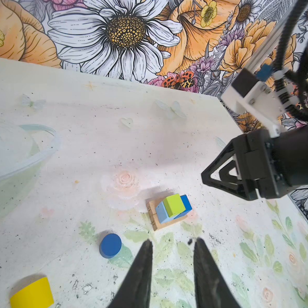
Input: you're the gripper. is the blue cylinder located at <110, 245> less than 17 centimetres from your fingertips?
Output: nope
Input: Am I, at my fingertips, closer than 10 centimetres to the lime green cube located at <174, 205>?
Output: nope
